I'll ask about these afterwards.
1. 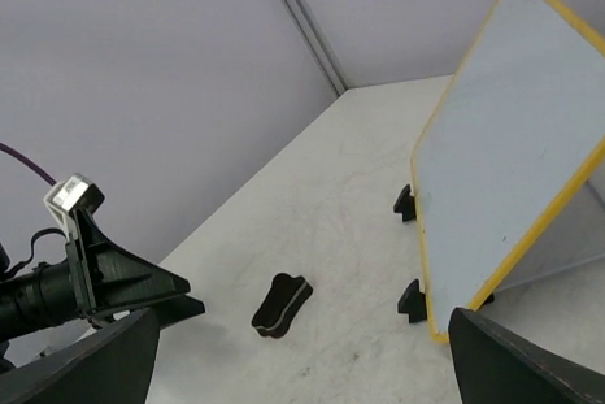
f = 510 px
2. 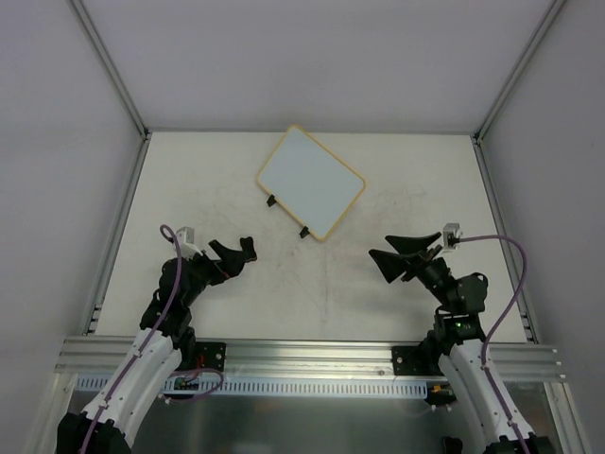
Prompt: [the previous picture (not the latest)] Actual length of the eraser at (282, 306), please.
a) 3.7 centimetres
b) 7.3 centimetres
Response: b

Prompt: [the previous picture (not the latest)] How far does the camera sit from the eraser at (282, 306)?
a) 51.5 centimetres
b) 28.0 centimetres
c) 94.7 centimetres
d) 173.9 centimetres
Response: a

